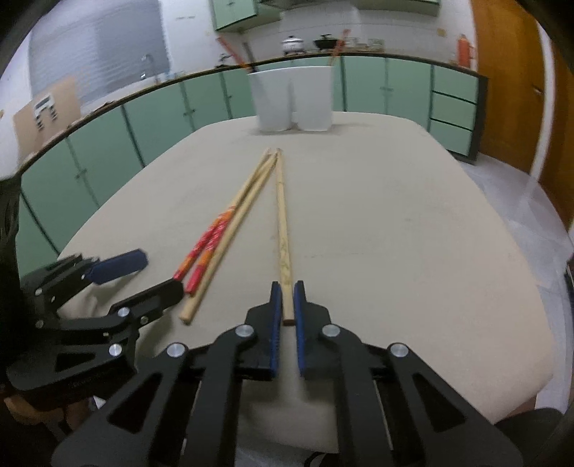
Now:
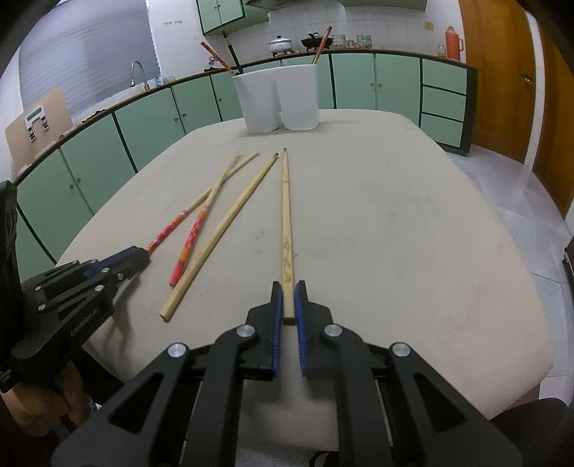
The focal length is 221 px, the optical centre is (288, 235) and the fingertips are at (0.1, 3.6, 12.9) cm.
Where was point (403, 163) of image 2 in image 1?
[415, 169]
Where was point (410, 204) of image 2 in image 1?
[422, 210]
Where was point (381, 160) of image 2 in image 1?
[395, 165]
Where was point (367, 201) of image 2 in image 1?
[380, 205]
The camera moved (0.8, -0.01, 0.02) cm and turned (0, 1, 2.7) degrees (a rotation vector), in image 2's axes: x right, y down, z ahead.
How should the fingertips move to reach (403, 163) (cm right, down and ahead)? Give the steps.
Match in image 1: (415, 169)
Lens distortion: too large to triangulate
Depth ≈ 23.3 cm
Right of the camera ≈ 14.0 cm
Down from the camera ≈ -8.8 cm
Offset = (right, down, depth) - fingertips = (14.0, -8.8, 23.3) - (0.1, 3.6, 12.9) = (13.9, -12.4, 10.4) cm
Would the fingertips close on that exact spot? no
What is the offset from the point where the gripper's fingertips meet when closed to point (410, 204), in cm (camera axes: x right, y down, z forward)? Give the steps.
Match in image 1: (422, 210)
Lens distortion: too large to triangulate
Depth ≈ 17.5 cm
Right of the camera ≈ 11.0 cm
Down from the camera ≈ -2.7 cm
Offset = (right, down, depth) - fingertips = (11.0, -2.7, 17.5) - (0.1, 3.6, 12.9) = (10.9, -6.3, 4.6) cm
Would the fingertips close on that exact spot? no
